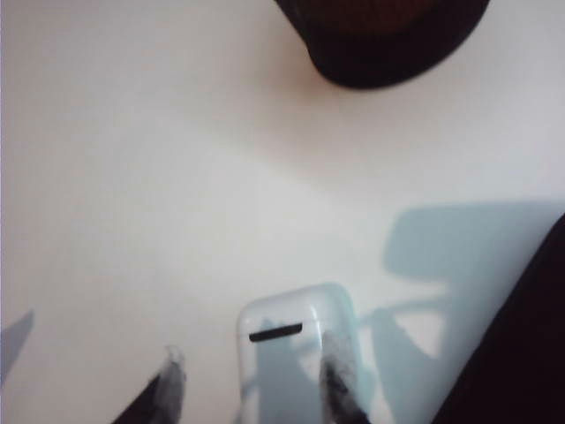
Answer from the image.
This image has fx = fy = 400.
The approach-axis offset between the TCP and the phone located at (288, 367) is 2.4 cm.
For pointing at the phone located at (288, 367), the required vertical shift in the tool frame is down.
